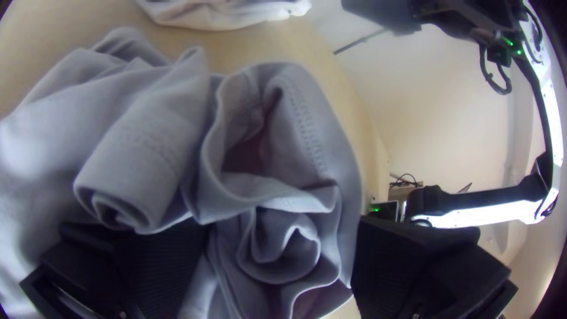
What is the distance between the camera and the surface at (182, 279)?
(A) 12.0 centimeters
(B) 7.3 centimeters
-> (B) 7.3 centimeters
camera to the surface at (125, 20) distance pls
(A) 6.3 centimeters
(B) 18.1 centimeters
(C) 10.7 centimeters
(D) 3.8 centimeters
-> (C) 10.7 centimeters
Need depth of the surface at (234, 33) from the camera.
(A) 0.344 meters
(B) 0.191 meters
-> (B) 0.191 meters
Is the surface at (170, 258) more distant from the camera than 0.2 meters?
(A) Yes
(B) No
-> (B) No
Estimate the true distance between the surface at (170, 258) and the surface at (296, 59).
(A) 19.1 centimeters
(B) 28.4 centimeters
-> (B) 28.4 centimeters
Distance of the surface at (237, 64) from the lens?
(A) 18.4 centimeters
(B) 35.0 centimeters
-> (A) 18.4 centimeters
